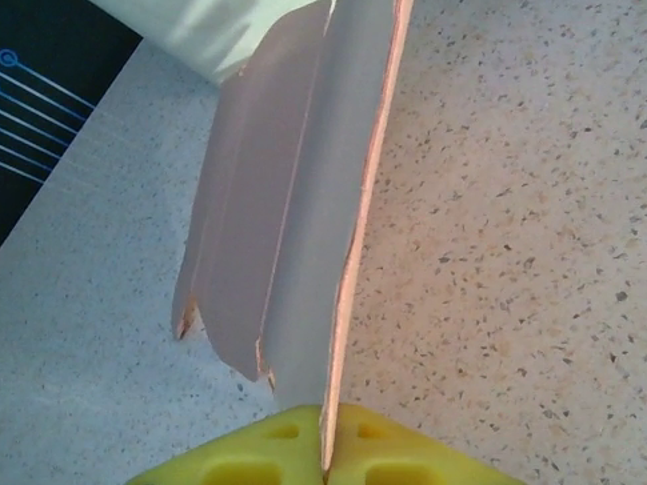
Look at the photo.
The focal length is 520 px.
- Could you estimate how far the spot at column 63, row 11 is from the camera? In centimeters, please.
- roughly 52.8 cm
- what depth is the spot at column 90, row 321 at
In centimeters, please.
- roughly 41.8 cm
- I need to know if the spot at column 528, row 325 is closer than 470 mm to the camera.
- yes
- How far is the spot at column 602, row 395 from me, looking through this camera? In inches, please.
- roughly 7.3 in
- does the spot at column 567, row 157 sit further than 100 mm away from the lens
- yes
